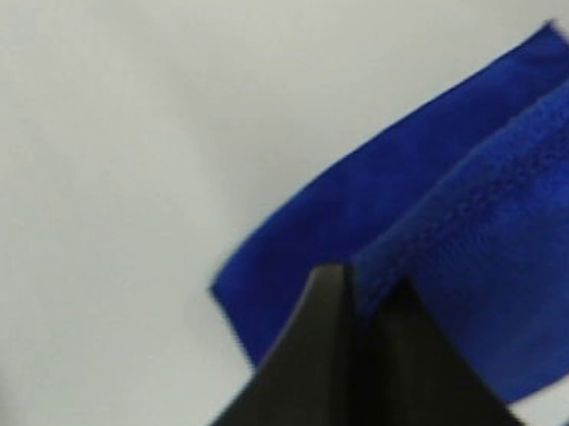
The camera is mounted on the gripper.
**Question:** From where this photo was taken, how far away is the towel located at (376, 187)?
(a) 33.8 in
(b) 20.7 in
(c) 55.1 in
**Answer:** b

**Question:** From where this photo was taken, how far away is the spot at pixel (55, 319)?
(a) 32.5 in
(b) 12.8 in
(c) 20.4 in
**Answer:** c

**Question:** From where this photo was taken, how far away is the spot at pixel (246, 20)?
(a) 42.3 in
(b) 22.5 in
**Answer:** b

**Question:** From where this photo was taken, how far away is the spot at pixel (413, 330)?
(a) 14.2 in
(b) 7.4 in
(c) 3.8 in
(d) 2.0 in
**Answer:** c

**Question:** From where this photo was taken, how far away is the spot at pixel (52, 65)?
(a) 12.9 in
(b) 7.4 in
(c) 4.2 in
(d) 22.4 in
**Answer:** d

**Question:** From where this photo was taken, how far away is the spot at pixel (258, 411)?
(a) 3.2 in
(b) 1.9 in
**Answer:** a

